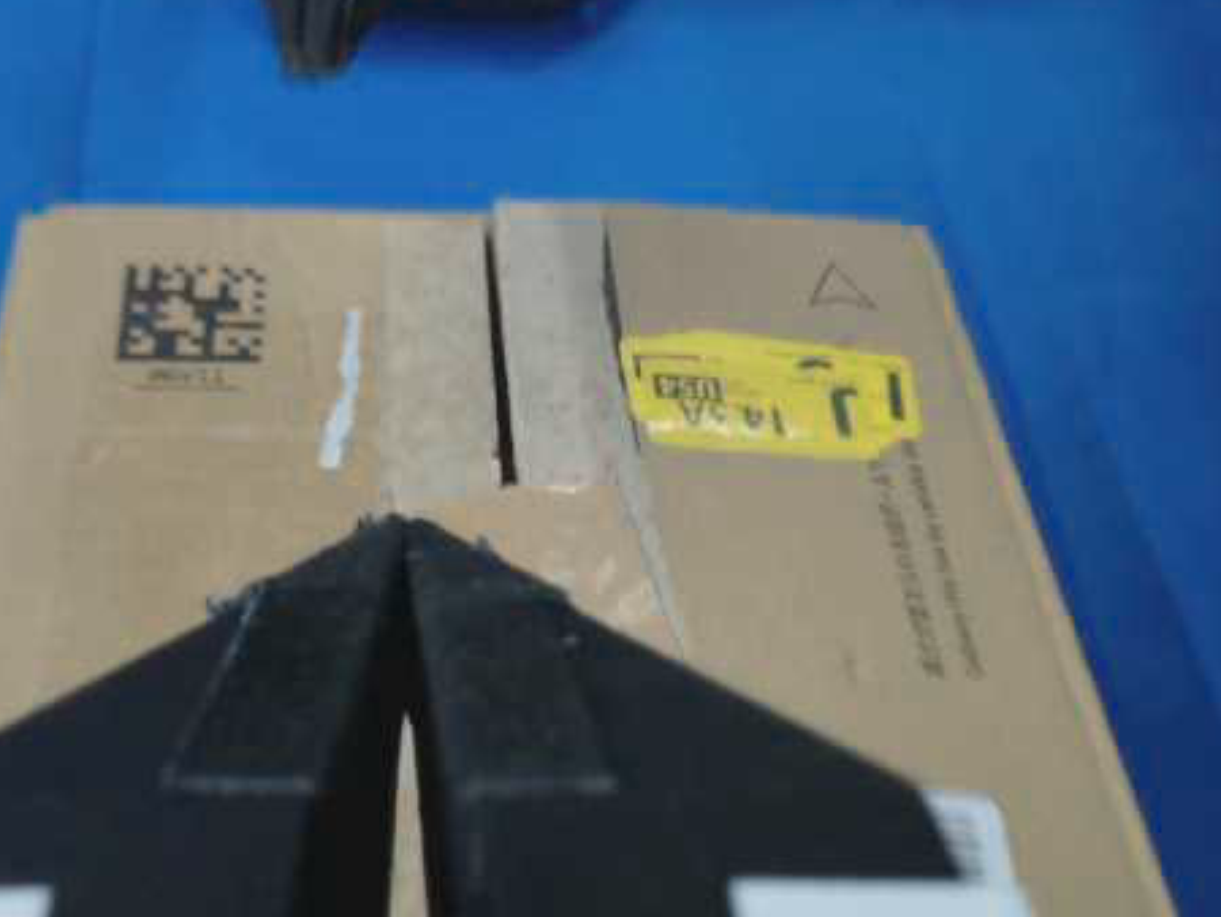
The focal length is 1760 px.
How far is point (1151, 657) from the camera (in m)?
0.469
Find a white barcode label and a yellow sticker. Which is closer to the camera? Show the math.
White barcode label: at (975, 831), depth ≈ 29.8 cm
Yellow sticker: at (733, 392), depth ≈ 36.4 cm
Compare the depths: 29.8 < 36.4
Closer: white barcode label
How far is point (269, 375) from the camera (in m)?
0.359
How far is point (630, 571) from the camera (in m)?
0.329
